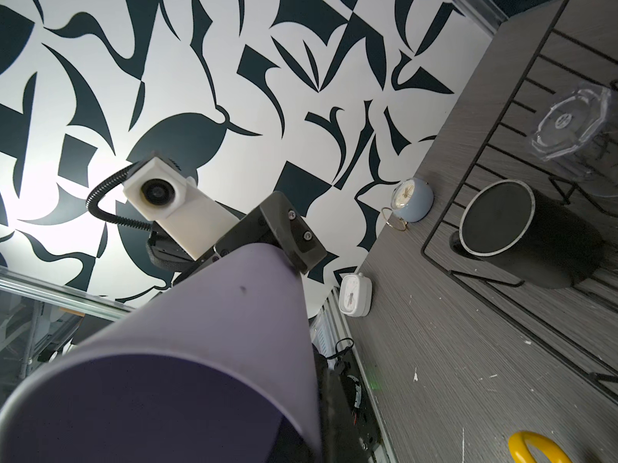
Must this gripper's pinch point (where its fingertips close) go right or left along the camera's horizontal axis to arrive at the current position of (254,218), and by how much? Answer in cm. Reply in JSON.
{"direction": "left", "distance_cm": 4.6}

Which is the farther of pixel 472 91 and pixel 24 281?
pixel 24 281

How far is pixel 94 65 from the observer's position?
1.772 ft

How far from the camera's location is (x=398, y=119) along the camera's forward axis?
0.655 m

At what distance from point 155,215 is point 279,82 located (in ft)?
1.666

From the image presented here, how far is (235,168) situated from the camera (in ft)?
2.121

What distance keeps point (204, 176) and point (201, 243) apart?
473 mm

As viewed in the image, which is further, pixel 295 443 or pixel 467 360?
pixel 467 360

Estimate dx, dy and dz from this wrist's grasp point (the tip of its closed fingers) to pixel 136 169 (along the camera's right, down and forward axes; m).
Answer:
(-0.127, -0.094, 0.100)

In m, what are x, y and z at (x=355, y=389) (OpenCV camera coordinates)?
(0.094, 0.296, 0.511)

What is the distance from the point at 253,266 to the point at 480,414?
364 mm

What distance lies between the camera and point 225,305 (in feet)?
0.259

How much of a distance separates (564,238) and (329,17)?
1.904ft

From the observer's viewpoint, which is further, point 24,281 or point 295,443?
point 24,281

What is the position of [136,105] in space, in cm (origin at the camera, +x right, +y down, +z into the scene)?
(-37.2, -25.6, 57.3)

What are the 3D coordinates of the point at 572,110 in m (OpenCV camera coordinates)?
(0.242, -0.104, 0.232)

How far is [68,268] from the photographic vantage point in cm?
68.3

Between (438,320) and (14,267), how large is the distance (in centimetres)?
98.2

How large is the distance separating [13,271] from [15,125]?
1.138 ft

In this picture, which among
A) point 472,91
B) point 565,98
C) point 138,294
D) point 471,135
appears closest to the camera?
point 565,98

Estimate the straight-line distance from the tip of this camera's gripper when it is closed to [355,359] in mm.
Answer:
539

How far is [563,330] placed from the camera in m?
0.272

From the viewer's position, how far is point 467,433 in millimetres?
320

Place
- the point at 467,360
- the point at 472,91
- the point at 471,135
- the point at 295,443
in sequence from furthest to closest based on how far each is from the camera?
the point at 472,91 → the point at 471,135 → the point at 467,360 → the point at 295,443

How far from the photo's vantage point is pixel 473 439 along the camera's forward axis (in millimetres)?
310

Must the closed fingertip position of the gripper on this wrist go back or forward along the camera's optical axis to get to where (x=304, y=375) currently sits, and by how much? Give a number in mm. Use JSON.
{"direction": "back", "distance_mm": 19}

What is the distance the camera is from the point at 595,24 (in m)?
0.359
